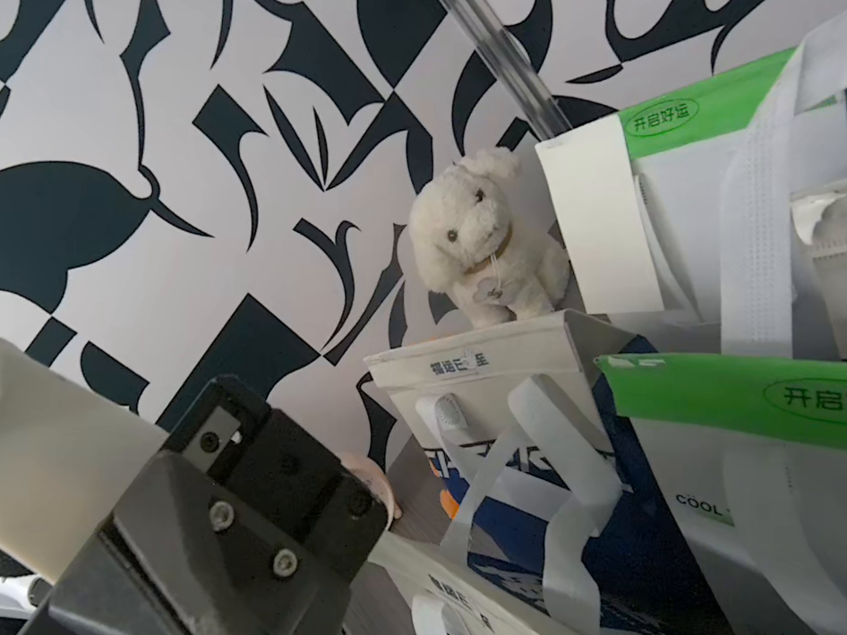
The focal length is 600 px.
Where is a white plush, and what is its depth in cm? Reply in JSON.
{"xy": [488, 261], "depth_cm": 72.2}
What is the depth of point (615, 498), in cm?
36.2
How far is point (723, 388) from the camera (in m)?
0.24
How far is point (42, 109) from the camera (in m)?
0.67
